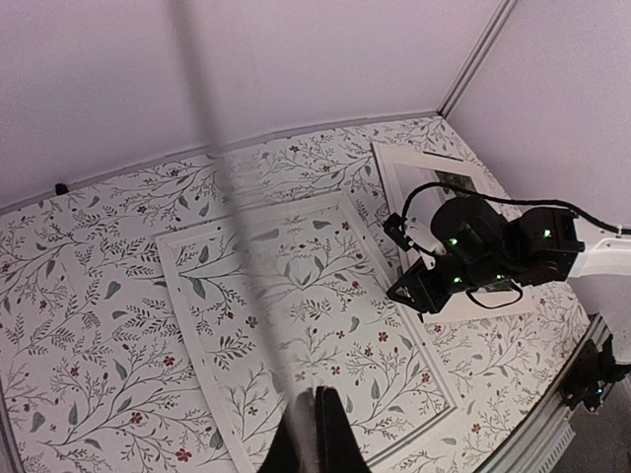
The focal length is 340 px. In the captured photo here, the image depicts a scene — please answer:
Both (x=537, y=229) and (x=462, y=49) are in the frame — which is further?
(x=462, y=49)

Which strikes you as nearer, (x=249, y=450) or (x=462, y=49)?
(x=249, y=450)

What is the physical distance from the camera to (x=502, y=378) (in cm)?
49.1

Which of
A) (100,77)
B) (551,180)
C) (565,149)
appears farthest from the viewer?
(551,180)

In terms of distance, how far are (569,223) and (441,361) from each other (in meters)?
0.295

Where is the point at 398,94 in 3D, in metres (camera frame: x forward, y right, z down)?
(0.772, 0.215, -0.343)

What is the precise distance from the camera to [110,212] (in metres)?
0.482

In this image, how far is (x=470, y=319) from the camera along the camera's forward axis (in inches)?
21.26

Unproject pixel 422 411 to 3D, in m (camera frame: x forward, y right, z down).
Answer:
(0.435, 0.164, 0.268)

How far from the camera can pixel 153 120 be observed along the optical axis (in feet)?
1.653

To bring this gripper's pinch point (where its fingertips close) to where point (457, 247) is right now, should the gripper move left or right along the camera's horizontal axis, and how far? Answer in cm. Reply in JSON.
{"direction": "right", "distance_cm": 16.4}

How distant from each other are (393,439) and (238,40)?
639 millimetres

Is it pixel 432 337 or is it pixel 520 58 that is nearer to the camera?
pixel 432 337

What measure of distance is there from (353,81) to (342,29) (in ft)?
0.464

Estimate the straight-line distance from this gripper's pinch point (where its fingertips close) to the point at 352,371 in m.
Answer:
0.388

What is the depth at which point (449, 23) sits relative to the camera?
2.034 ft

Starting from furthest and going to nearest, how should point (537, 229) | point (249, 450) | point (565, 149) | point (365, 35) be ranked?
1. point (565, 149)
2. point (365, 35)
3. point (249, 450)
4. point (537, 229)

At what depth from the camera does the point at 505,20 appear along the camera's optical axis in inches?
25.29

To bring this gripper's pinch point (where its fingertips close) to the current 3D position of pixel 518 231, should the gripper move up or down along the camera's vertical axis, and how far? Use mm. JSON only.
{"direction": "up", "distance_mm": 52}

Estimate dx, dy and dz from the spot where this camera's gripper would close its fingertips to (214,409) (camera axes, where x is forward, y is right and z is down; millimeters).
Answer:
(282, -125, 175)

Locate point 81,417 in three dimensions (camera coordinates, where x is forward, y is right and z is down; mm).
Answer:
(317, -298, 240)

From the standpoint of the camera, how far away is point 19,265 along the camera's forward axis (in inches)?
15.26

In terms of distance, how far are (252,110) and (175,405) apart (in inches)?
20.23

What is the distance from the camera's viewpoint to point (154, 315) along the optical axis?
41.9 centimetres

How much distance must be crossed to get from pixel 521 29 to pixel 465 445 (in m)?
0.911

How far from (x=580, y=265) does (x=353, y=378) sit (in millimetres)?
331

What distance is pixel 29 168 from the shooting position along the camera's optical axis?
420 millimetres
